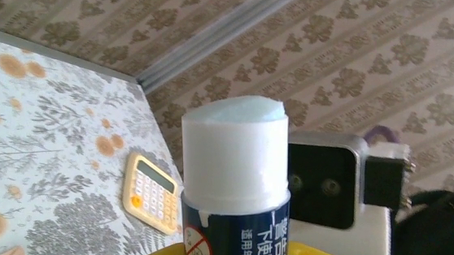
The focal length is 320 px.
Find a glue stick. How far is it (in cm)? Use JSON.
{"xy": [237, 196], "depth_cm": 6.1}
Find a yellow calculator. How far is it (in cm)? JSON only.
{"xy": [150, 196], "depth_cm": 55.9}
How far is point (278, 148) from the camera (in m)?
0.06
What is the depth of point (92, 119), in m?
0.56
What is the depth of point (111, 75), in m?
0.70
